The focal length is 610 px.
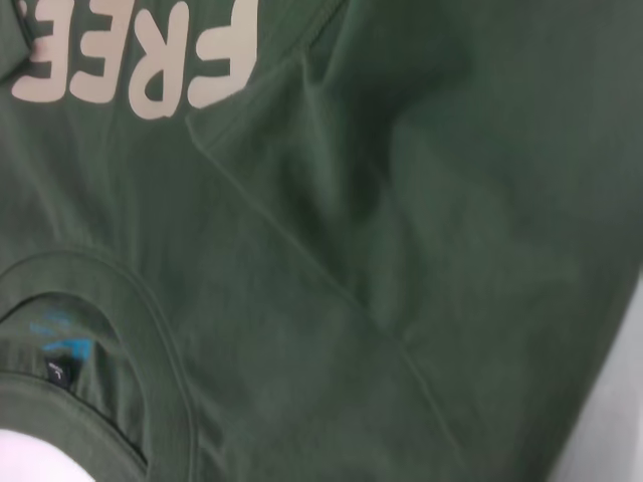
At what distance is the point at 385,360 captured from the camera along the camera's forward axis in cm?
21.2

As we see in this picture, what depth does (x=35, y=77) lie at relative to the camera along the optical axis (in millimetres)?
319

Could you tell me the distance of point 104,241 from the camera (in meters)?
0.284

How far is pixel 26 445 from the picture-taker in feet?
0.990

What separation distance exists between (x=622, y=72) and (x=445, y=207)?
65 mm

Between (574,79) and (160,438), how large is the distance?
20.9 centimetres

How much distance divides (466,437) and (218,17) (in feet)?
0.632

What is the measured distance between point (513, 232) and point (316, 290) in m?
0.075

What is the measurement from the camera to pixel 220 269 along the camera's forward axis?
251mm

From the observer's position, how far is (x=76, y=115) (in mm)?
301

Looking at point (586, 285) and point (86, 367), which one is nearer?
point (586, 285)

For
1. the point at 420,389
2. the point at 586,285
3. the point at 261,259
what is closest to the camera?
the point at 586,285

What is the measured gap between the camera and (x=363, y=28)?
0.635 feet

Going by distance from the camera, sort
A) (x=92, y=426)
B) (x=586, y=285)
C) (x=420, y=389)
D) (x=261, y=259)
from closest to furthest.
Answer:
(x=586, y=285), (x=420, y=389), (x=261, y=259), (x=92, y=426)

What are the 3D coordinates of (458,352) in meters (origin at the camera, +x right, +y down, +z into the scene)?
(0.043, 0.036, 0.199)

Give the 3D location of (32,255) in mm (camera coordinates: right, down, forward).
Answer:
(-148, 6, 308)

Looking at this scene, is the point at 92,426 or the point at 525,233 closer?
the point at 525,233

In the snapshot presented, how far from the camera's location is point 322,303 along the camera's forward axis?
8.89 inches

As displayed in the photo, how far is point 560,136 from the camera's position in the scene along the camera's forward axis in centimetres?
18.7

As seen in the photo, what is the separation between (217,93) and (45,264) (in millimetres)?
127

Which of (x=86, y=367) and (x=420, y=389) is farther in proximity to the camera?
(x=86, y=367)

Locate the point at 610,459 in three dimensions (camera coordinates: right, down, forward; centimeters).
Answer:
(8.1, 6.2, 17.6)

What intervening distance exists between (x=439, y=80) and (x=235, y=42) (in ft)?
0.314
